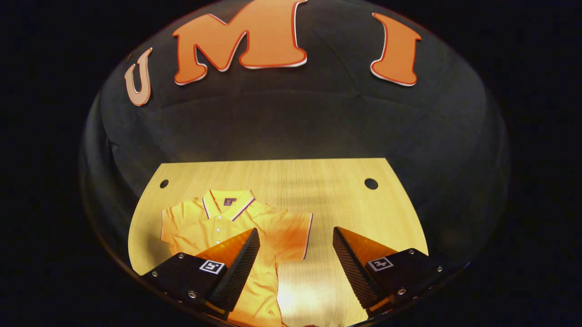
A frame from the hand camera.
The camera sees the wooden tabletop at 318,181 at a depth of 0.476 metres.
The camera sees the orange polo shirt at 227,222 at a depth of 0.362 metres.
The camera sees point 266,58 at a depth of 0.235 metres.
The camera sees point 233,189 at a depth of 0.466 metres.
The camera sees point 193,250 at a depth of 0.273 metres.
